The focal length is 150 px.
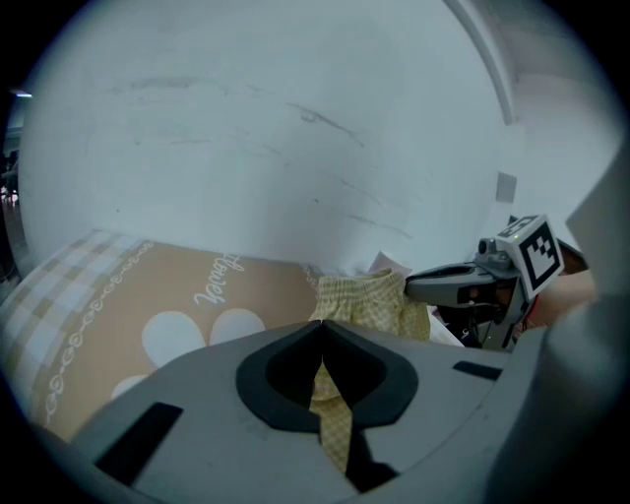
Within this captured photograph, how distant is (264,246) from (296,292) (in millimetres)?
114

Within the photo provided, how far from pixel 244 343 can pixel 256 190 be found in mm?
232

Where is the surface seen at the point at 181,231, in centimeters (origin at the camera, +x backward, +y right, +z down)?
(-21.1, -24.5, -3.3)

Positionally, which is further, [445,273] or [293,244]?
[293,244]

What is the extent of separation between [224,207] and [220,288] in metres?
0.137

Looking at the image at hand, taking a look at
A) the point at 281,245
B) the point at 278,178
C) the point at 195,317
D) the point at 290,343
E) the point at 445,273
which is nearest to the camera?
the point at 290,343

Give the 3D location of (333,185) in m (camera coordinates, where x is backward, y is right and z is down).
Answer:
(-0.275, 0.030, -0.126)

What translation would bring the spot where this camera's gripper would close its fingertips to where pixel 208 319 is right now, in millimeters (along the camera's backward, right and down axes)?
(-26, -131, 25)

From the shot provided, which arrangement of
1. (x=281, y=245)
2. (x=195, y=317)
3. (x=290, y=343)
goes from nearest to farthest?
(x=290, y=343) → (x=195, y=317) → (x=281, y=245)

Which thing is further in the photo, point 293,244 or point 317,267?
point 317,267

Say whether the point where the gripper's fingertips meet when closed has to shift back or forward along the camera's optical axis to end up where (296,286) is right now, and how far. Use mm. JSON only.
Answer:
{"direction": "forward", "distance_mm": 140}

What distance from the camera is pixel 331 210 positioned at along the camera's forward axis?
0.297m

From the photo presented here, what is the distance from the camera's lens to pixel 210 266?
0.690 ft

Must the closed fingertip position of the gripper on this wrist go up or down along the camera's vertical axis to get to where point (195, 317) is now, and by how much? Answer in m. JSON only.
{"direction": "down", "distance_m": 0.022}

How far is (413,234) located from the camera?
1.419 feet

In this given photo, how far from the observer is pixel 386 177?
0.306m

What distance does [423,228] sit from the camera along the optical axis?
44.2 centimetres

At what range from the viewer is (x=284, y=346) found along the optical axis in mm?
70

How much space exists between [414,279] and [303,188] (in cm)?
23.0

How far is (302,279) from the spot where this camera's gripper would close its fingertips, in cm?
17.1

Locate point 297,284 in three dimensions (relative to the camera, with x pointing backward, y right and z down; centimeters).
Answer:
(-25.5, -3.5, 6.1)

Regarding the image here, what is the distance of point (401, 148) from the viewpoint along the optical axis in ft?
0.926

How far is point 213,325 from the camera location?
0.435 ft

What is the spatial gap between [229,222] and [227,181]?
0.071m

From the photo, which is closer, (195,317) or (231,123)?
(195,317)

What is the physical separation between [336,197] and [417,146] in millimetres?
273

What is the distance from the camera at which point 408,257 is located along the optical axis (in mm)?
474
